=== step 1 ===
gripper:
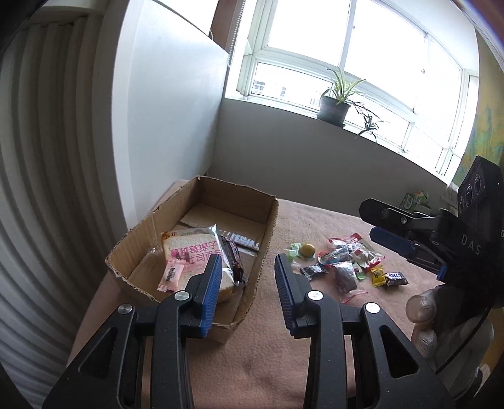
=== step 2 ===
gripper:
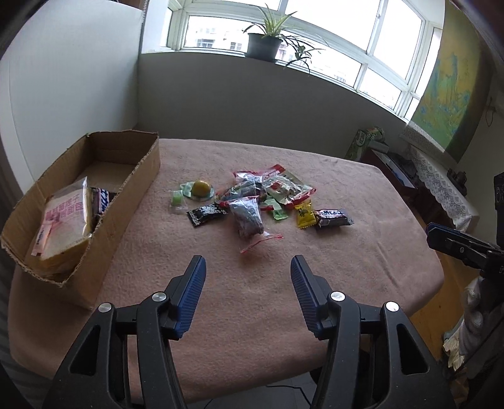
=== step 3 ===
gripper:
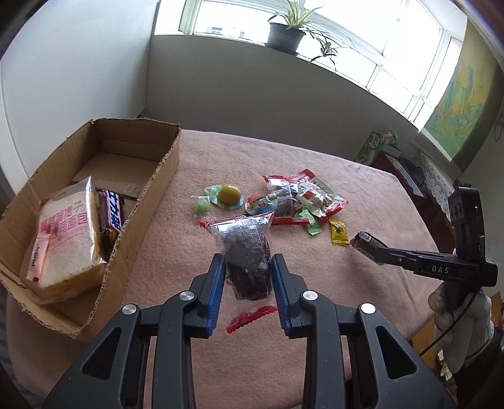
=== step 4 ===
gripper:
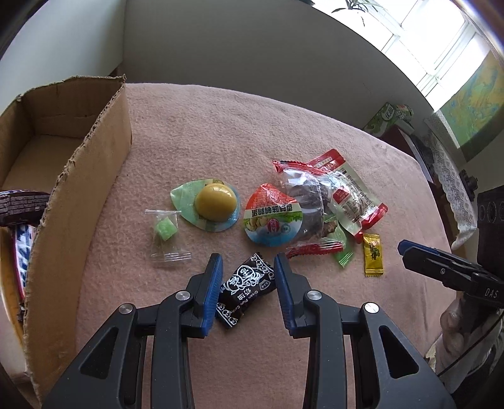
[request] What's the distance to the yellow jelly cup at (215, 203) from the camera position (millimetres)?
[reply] 129mm.
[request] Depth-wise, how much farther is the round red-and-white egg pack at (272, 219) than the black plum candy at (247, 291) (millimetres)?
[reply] Around 22mm deeper.
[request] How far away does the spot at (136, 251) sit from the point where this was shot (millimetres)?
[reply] 109mm, roughly.
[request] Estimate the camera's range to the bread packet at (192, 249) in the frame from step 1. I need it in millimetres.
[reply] I'd estimate 242mm.
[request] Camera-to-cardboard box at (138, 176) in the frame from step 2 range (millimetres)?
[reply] Somewhere near 214mm.
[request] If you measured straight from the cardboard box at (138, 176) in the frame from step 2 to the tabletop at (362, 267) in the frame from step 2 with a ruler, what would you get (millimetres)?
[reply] About 334mm apart.
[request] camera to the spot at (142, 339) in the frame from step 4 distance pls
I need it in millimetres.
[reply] Somewhere near 60mm.
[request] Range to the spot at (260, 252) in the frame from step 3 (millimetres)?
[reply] Roughly 114mm from the viewpoint.
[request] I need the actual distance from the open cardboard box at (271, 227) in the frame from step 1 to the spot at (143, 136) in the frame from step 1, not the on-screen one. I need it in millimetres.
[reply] I'd say 260mm.
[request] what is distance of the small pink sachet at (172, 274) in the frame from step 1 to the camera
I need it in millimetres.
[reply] About 206mm.
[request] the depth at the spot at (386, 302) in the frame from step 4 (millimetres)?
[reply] Looks like 150mm.
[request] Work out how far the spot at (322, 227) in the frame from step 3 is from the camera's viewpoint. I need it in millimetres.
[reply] Approximately 264mm.
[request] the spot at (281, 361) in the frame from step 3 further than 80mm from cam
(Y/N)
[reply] Y
